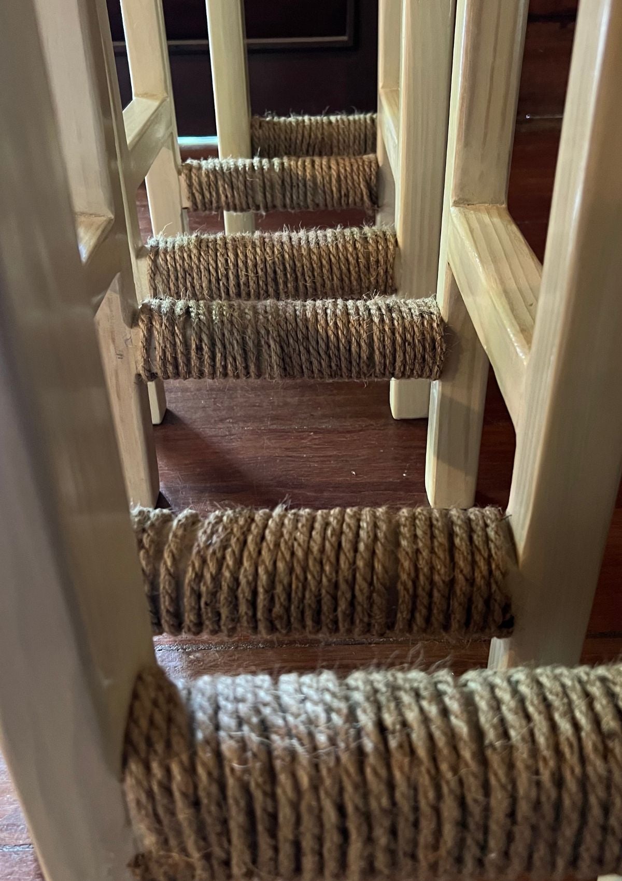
How long is the natural fiber rope at 326,571 in actual size?
[a] 7.0 inches [b] 4.2 inches [c] 2.5 inches [d] 11.8 inches
d
How far back from the lens is the natural fiber rope at 326,571?
[a] 39.2 inches [b] 79.7 inches
a
